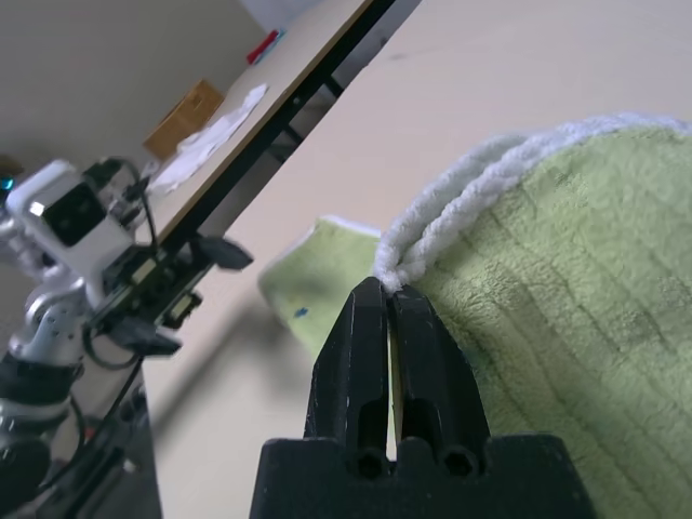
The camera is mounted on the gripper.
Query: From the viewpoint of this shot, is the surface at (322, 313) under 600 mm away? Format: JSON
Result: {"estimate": true}
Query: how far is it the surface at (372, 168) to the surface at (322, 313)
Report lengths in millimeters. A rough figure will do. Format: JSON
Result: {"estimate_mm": 196}
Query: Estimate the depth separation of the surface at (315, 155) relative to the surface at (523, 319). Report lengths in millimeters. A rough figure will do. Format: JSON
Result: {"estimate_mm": 496}
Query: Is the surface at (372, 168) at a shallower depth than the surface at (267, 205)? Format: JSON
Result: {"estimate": true}
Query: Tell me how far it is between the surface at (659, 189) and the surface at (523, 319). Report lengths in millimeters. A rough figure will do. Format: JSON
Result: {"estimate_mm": 52}
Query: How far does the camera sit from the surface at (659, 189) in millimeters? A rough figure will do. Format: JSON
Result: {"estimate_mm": 118}
